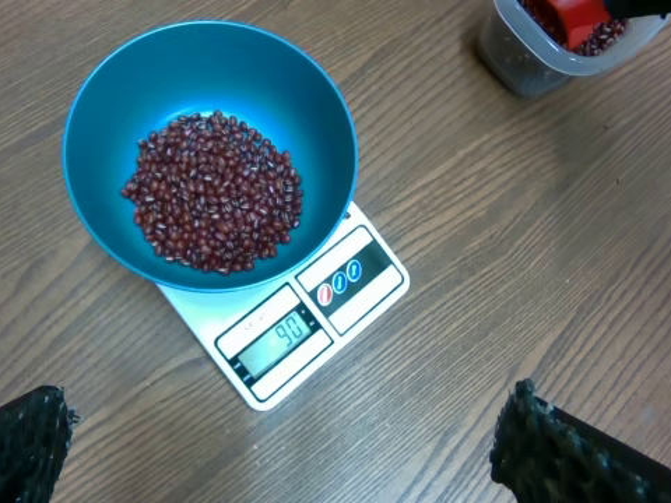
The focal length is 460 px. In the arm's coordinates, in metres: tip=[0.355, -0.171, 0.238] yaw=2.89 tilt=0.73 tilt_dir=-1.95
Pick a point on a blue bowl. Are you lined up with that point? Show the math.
Blue bowl: at (200, 67)
Spot straight below the gripper: (251, 386)
Gap right in the image ~ -0.044 m
Gap up in the image ~ 0.206 m
Image right, in the arm's axes = (cos(yaw), sin(yaw)) = (cos(2.89), sin(2.89)) = (-0.969, 0.249)
Image up, in the arm's axes = (-sin(yaw), cos(yaw)) = (-0.249, -0.969)
Move = gap right * image right + gap up * image up = -0.044 * (-0.969, 0.249) + 0.206 * (-0.249, -0.969) = (-0.009, -0.211) m
New position = tip + move = (0.355, -0.171) + (-0.009, -0.211) = (0.346, -0.382) m
Distance to move = sqrt((-0.009)**2 + (-0.211)**2) = 0.211 m
Lined up (within 0.02 m)? 0.211 >= 0.02, so no
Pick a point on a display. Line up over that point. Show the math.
Display: at (291, 330)
Spot straight below the gripper: (251, 386)
Gap right in the image ~ 0.027 m
Gap up in the image ~ 0.039 m
Image right, in the arm's axes = (cos(yaw), sin(yaw)) = (cos(2.89), sin(2.89)) = (-0.969, 0.249)
Image up, in the arm's axes = (-sin(yaw), cos(yaw)) = (-0.249, -0.969)
Move = gap right * image right + gap up * image up = 0.027 * (-0.969, 0.249) + 0.039 * (-0.249, -0.969) = (-0.036, -0.031) m
New position = tip + move = (0.355, -0.171) + (-0.036, -0.031) = (0.319, -0.202) m
Distance to move = sqrt((-0.036)**2 + (-0.031)**2) = 0.048 m
Lined up before moving (within 0.02 m)? 0.048 >= 0.02, so no
